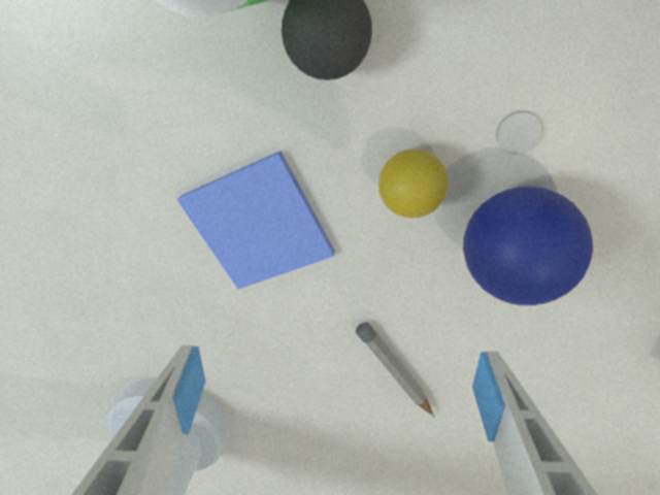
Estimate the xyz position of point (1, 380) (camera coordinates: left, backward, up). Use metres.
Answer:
(0.265, -0.371, -0.107)

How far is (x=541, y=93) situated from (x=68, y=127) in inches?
9.48

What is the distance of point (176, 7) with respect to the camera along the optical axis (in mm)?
133

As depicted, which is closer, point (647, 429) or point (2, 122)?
point (2, 122)

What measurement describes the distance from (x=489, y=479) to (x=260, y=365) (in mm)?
201

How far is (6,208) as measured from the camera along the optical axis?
11.10 inches

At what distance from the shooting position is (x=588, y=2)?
0.190m

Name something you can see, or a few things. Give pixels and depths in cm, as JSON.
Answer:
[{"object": "pencil", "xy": [393, 365], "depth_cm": 29.6}, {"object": "coin", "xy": [519, 132], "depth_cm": 21.8}, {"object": "tile", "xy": [258, 222], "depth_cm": 25.7}, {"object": "ball", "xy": [413, 183], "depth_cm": 20.6}]

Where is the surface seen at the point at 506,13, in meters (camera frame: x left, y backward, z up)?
(-0.075, -0.196, 0.099)

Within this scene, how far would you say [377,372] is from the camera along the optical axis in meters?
0.314

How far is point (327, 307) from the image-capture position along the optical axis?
0.290m

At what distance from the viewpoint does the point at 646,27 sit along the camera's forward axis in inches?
7.55

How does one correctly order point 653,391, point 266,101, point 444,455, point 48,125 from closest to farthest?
point 266,101 < point 48,125 < point 653,391 < point 444,455

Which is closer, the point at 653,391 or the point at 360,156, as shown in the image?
the point at 360,156

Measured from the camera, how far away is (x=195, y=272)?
0.289 m

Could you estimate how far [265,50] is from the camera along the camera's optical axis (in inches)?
8.48

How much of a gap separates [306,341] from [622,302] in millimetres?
190

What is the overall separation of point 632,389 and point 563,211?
17.1 centimetres
